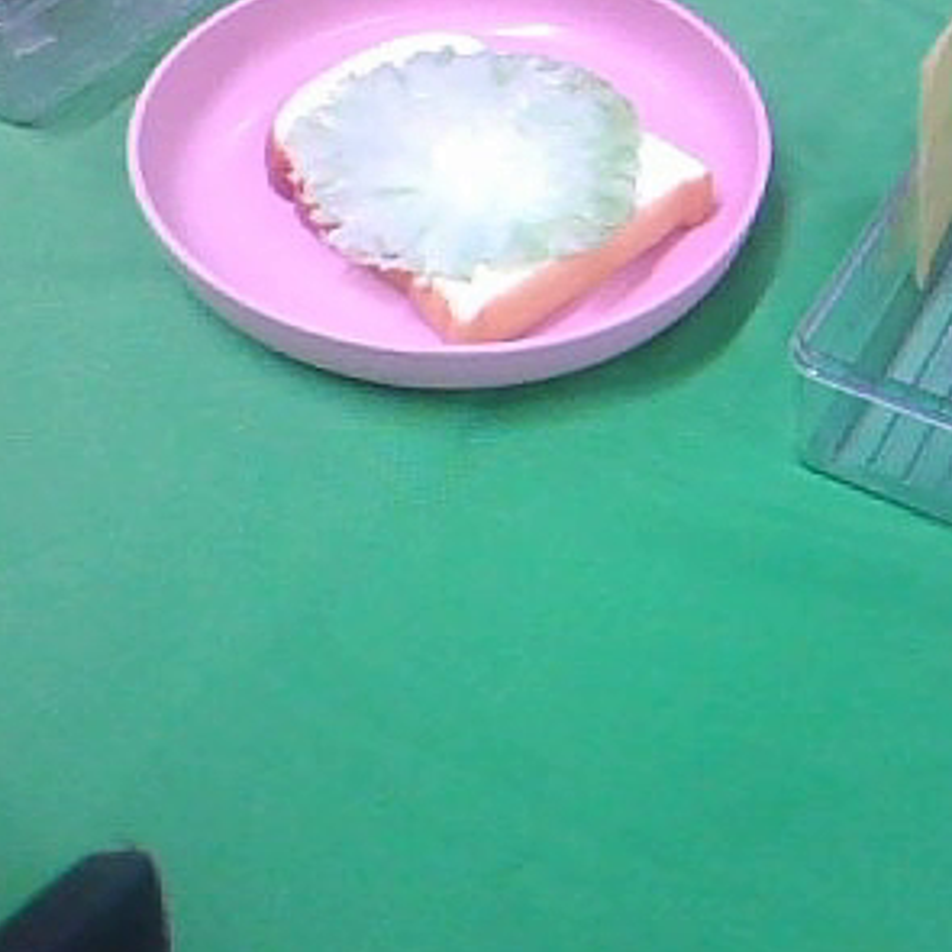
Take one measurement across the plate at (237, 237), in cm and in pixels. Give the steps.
Physical size ≈ 20.1 cm
Edge pixels: (130, 167), (769, 167)
Size in pixels = 769 − 130 = 639 px
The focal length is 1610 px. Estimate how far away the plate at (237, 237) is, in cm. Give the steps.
Distance = focal length × physical size / size in pixels = 1610 × 20.1 / 639 = 50.6 cm
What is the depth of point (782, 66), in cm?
60.1
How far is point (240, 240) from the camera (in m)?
0.515
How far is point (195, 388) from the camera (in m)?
0.482
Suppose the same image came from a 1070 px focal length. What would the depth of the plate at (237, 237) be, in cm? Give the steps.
Distance = focal length × physical size / size in pixels = 1070 × 20.1 / 639 = 33.7 cm
